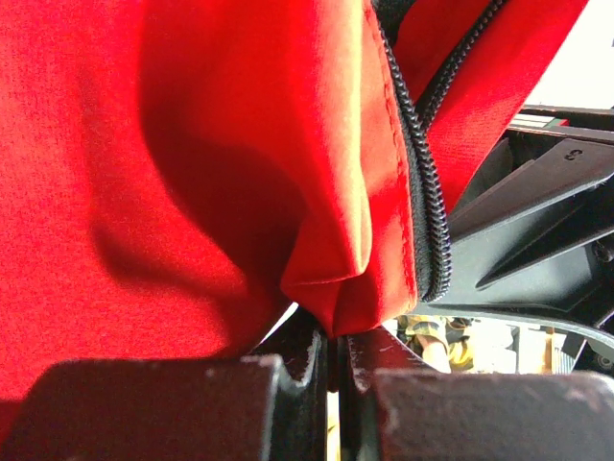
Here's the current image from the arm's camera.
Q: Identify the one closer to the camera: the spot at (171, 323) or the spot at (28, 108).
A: Looks like the spot at (28, 108).
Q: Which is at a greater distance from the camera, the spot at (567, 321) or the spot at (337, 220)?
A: I'd go with the spot at (567, 321).
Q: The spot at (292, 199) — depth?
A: I'd say 9.4 centimetres.
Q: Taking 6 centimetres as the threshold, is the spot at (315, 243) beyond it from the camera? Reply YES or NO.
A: YES.
